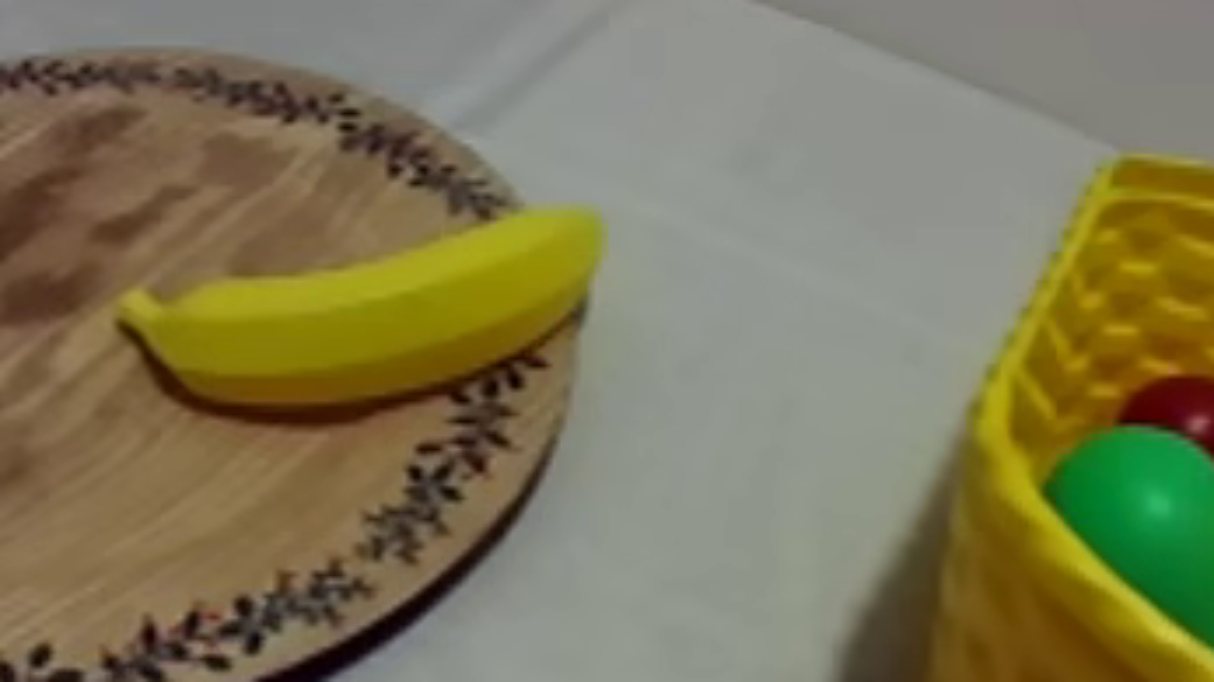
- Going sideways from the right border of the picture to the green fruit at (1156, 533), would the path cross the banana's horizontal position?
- No
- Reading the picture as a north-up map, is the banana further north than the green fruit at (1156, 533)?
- Yes
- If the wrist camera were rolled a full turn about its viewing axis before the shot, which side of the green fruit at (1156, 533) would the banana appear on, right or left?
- Left
